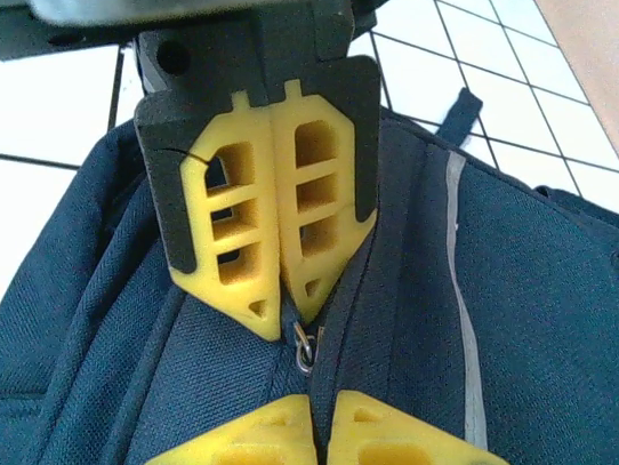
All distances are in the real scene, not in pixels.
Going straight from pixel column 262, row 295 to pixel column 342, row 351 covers 2.6 cm.
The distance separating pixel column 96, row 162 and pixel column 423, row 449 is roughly 15.4 cm.
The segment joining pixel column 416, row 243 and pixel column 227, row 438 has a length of 12.1 cm.
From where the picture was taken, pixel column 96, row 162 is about 17.1 cm away.
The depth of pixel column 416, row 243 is 17.4 cm.
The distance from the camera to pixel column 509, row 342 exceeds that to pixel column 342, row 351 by 6.8 cm.
